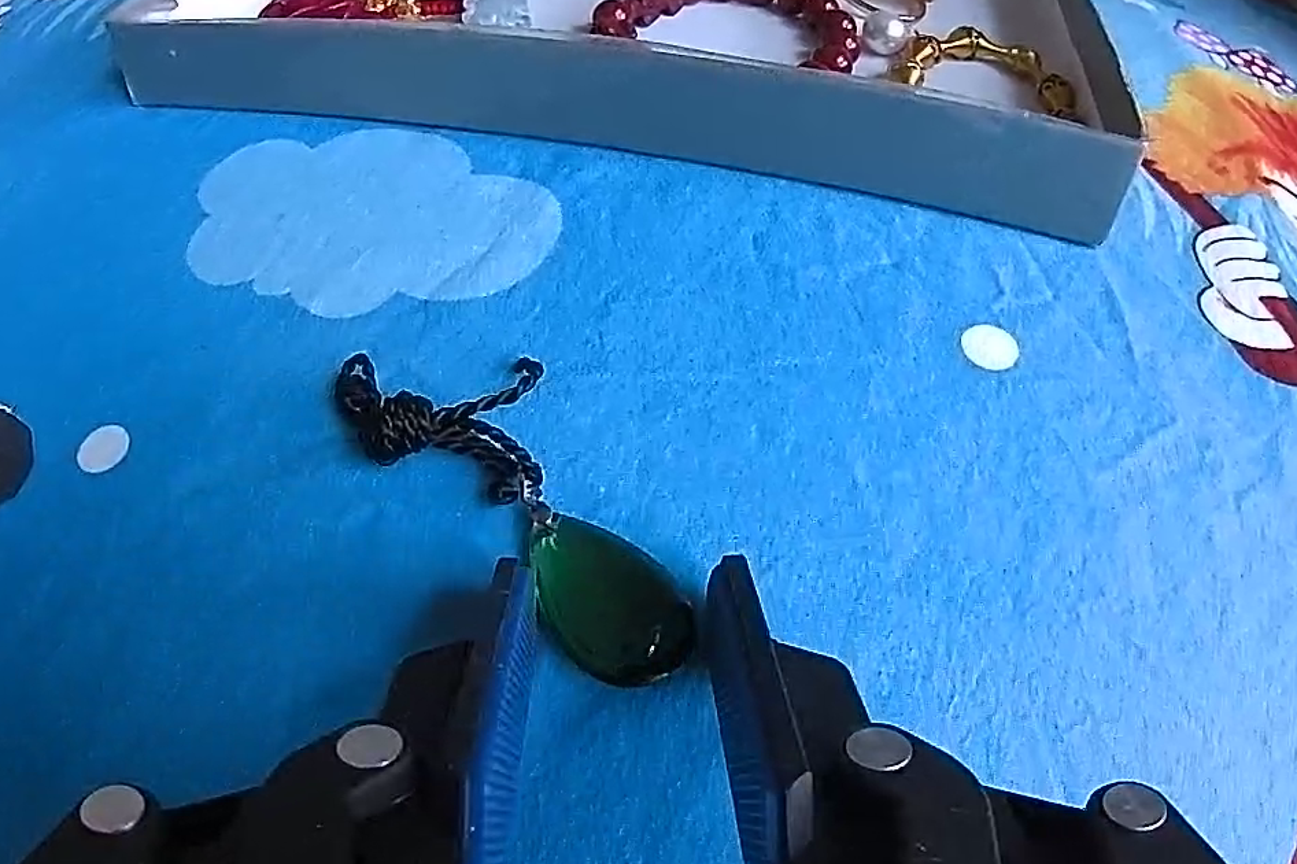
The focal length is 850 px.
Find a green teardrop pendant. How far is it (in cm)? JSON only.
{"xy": [610, 606], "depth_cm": 12.7}
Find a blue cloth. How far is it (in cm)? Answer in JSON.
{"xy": [1105, 557], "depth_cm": 13.2}
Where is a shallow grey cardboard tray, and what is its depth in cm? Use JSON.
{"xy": [1015, 168], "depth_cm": 17.3}
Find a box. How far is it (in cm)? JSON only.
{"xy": [717, 87], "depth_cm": 18.1}
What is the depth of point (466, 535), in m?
0.140
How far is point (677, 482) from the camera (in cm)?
14.6
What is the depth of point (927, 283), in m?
0.175
